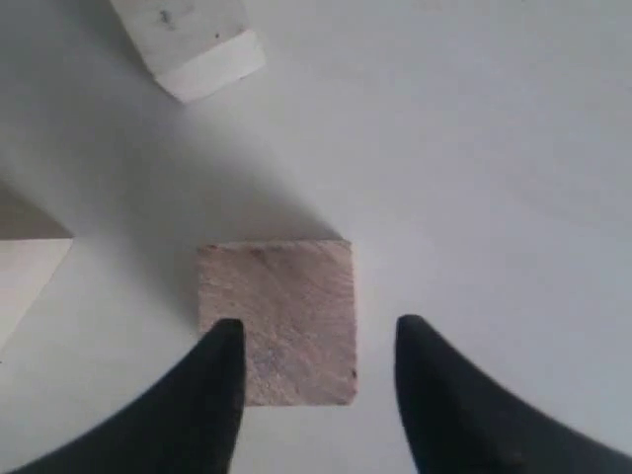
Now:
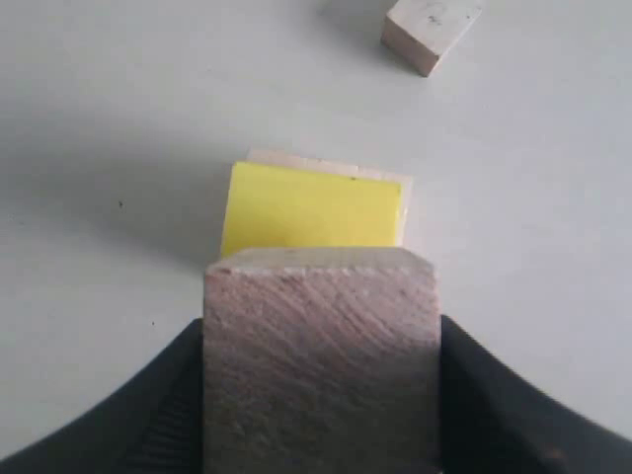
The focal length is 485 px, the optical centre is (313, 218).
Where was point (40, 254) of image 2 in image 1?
out of view
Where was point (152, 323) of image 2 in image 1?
out of view
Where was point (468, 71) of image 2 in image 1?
[246, 123]
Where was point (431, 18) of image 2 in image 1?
[162, 14]
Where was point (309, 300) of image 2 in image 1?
moved
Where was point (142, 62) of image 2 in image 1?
out of view
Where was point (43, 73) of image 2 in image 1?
out of view
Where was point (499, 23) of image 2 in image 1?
[315, 75]
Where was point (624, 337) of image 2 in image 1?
out of view
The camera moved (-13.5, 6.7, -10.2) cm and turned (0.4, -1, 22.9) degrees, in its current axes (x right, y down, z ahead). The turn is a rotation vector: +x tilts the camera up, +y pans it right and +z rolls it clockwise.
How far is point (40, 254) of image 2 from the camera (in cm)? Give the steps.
Same point in image 1: out of view, so can't triangulate
Estimated depth ≈ 32.1 cm
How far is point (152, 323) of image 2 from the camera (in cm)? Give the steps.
Same point in image 1: out of view, so can't triangulate
Estimated depth ≈ 31.6 cm
